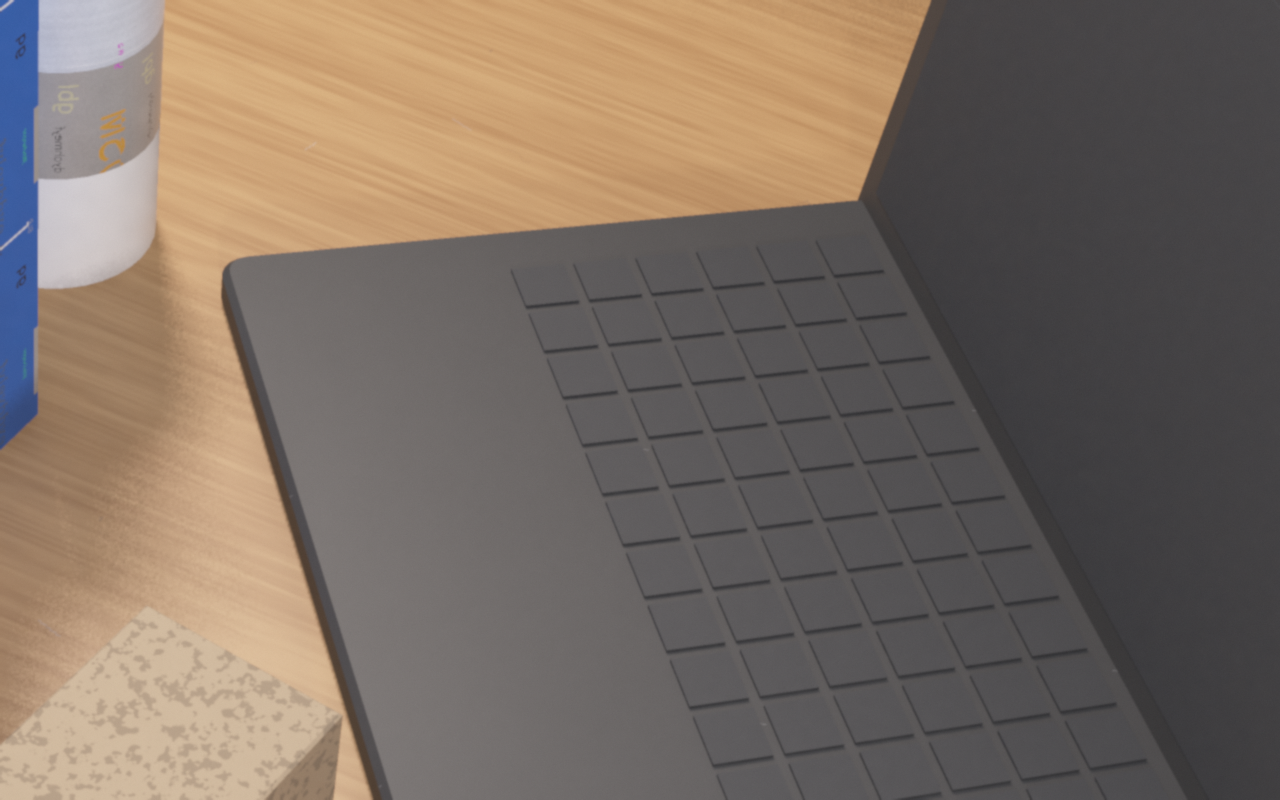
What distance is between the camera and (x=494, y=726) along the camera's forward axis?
0.725 meters

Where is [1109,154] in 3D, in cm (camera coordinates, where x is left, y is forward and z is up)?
(-12.2, 76.4, 6.4)

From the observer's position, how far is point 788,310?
85.4 centimetres

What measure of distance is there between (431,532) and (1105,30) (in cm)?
21.9

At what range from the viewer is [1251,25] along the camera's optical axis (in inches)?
27.67

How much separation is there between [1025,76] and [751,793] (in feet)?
0.711

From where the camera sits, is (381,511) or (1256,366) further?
(381,511)

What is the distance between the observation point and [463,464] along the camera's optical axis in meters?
0.790

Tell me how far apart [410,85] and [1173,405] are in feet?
0.974

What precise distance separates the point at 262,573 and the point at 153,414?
65 mm

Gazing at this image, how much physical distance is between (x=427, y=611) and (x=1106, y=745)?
0.577ft

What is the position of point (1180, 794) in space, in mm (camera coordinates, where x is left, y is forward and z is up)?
(-136, 741, -99)

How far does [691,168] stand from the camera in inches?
36.10

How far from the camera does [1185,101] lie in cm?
73.0

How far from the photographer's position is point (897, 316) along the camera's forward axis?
86.0 cm

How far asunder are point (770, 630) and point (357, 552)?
10.9 centimetres

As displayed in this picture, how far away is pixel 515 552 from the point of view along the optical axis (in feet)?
2.524

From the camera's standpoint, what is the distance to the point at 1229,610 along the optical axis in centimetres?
71.9

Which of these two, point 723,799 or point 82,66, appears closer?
point 723,799

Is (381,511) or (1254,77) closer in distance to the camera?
(1254,77)

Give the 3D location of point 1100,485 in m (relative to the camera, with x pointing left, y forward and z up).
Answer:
(-0.121, 0.773, -0.022)
